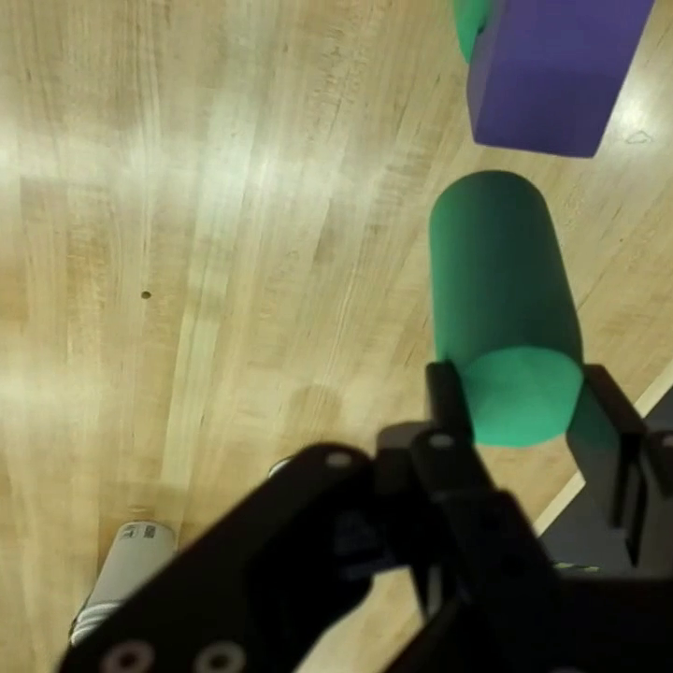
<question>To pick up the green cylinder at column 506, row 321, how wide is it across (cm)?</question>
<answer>3.5 cm</answer>
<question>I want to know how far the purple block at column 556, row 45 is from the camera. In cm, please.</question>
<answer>18.1 cm</answer>
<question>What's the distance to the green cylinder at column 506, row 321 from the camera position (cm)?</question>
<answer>16.1 cm</answer>
